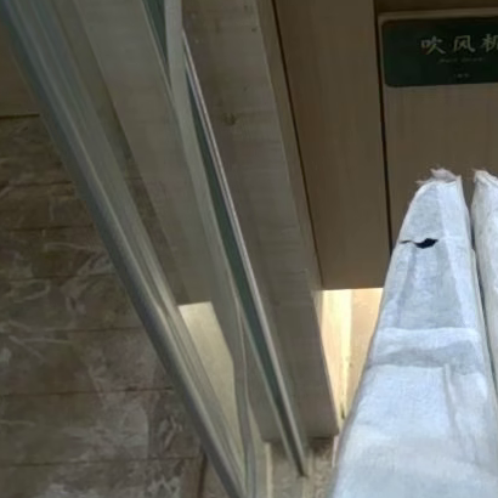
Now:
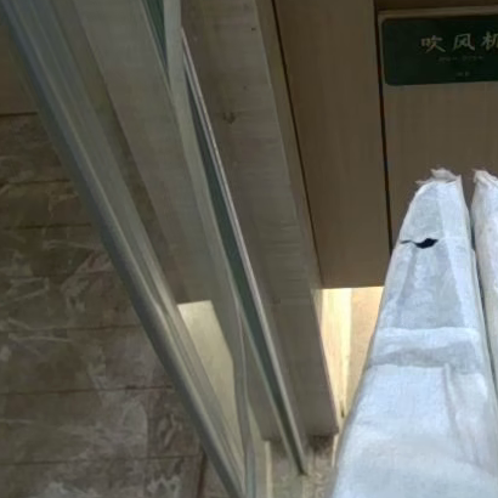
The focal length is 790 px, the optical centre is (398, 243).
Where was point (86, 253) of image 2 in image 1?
[87, 255]
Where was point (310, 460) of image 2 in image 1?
[310, 462]
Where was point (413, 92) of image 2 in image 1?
[413, 94]
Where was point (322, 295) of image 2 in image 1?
[322, 297]
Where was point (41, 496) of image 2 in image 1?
[42, 497]
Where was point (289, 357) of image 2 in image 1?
[289, 358]
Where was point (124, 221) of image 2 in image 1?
[125, 222]
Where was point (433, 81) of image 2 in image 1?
[432, 83]
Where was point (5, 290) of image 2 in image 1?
[6, 292]
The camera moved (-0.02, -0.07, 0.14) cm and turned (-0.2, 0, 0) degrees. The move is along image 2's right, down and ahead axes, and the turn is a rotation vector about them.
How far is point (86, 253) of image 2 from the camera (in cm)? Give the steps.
Match in image 1: (87, 255)
Lens distortion: small
With the camera's turn undone = (87, 255) rotated by (0.2, 0, 0) degrees = (87, 252)
Parallax in x = 87 − 86 = 1 px, too small to triangulate
Depth by eye ≈ 93.9 cm
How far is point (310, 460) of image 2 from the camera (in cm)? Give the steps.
Match in image 1: (310, 462)
Lens distortion: small
With the camera's turn undone = (310, 462) rotated by (0.2, 0, 0) degrees = (310, 459)
Parallax in y = 459 − 460 = -1 px, too small to triangulate
Depth by eye ≈ 72.7 cm
